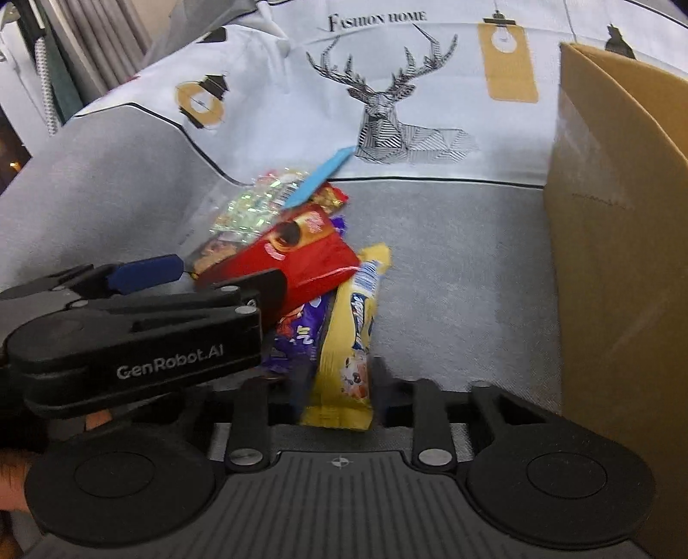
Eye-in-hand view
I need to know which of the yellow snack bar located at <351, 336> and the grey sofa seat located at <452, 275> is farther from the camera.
grey sofa seat
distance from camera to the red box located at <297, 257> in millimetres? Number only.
200
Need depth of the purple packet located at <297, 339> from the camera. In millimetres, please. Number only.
179
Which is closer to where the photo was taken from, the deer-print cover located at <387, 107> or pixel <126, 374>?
pixel <126, 374>
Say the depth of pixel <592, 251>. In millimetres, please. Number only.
124
